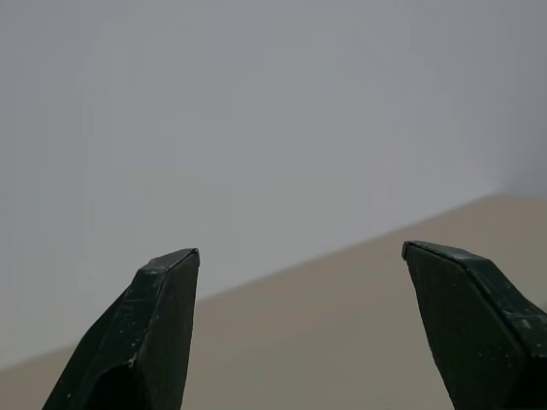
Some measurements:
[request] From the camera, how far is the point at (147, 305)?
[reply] About 6.7 cm.
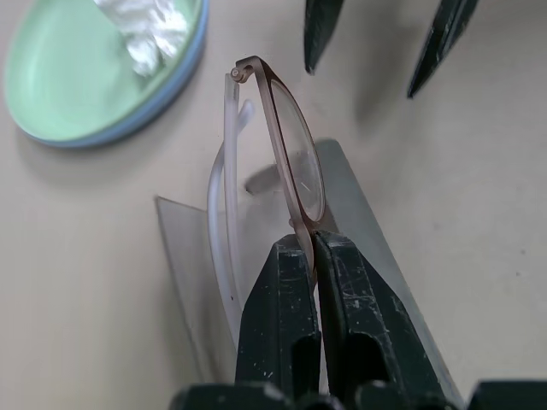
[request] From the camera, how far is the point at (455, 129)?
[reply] About 18.3 cm.
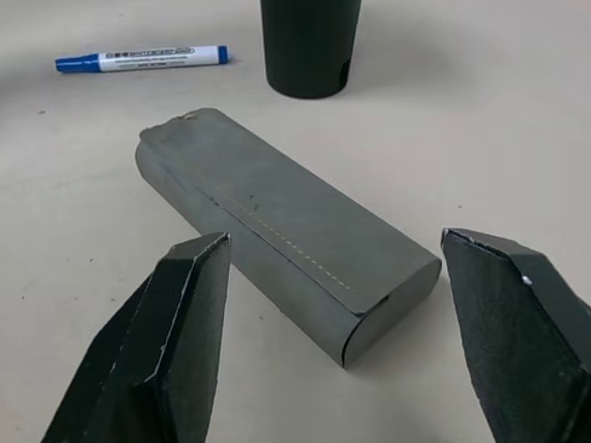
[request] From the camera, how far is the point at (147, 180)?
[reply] About 23.4 cm.
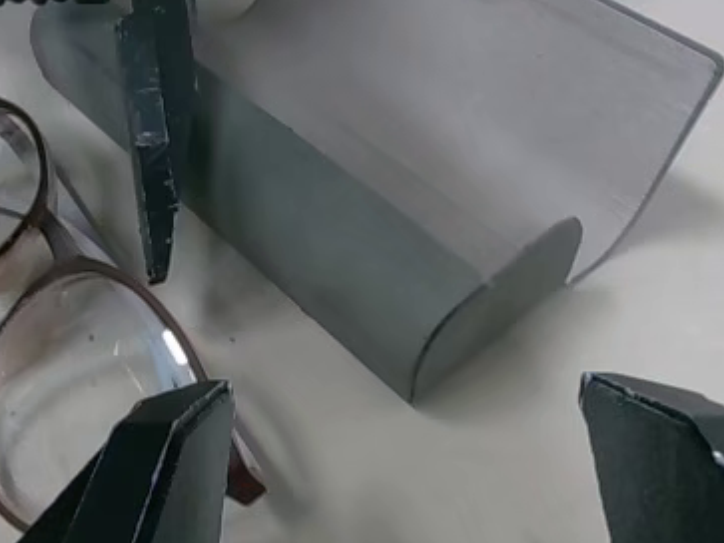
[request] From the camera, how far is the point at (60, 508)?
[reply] About 6.8 cm.
